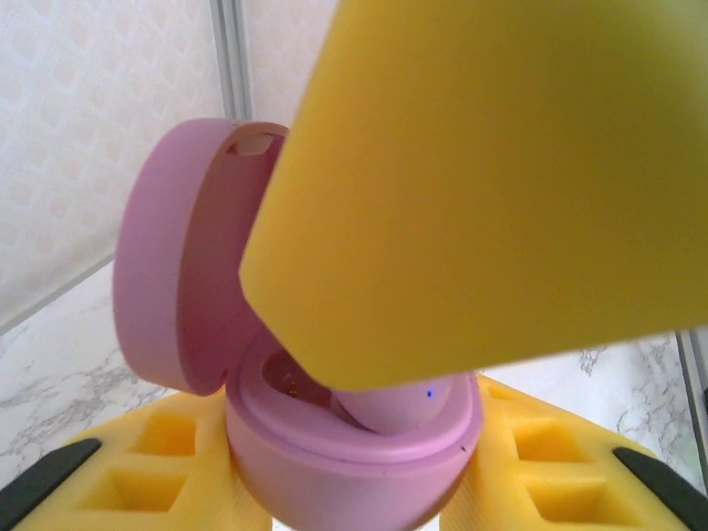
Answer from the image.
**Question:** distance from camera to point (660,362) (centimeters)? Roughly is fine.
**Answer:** About 49 cm.

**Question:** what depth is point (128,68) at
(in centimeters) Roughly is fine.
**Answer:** About 55 cm.

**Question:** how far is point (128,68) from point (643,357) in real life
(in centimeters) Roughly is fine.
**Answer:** About 73 cm.

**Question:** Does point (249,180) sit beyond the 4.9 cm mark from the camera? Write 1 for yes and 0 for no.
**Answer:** 1

